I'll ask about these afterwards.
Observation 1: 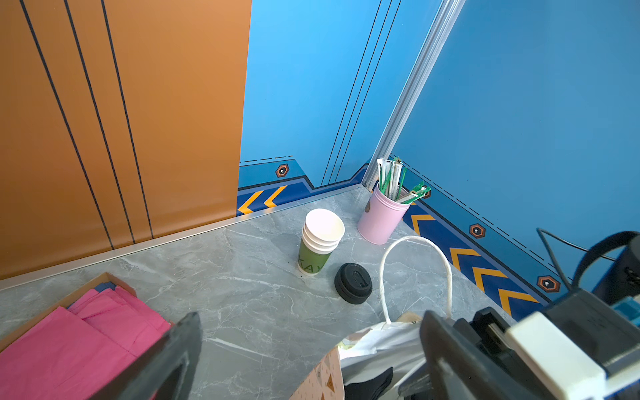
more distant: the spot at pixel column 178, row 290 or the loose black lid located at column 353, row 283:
the loose black lid located at column 353, row 283
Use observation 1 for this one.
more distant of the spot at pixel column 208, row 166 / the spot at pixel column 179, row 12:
the spot at pixel column 208, row 166
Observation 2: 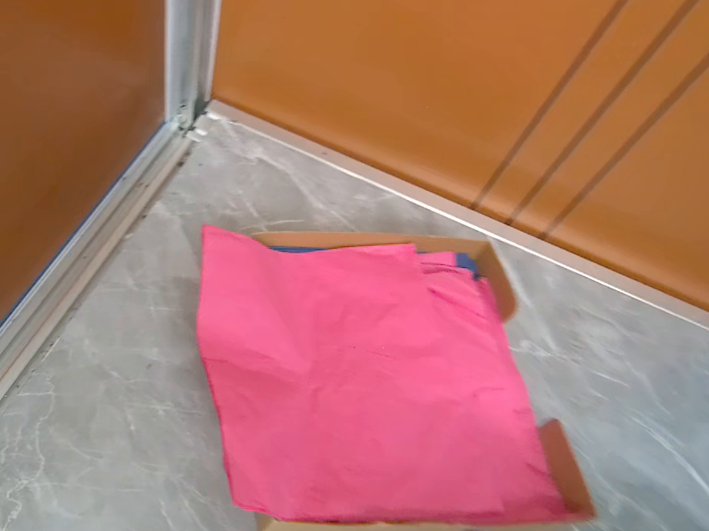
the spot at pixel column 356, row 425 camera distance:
37.4 cm
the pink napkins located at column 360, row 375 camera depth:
39.5 cm
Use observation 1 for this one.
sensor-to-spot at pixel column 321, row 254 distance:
48.8 cm
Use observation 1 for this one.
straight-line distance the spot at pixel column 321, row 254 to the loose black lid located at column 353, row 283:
10.9 cm
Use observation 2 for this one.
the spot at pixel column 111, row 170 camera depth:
48.8 cm
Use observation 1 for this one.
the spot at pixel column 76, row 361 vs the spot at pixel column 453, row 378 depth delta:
22.2 cm
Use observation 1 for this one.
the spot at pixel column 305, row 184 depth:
77.3 cm
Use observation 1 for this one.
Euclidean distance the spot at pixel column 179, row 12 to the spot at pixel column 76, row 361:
48.5 cm
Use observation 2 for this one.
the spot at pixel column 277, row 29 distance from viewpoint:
52.3 cm
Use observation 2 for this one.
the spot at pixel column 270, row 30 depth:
52.4 cm
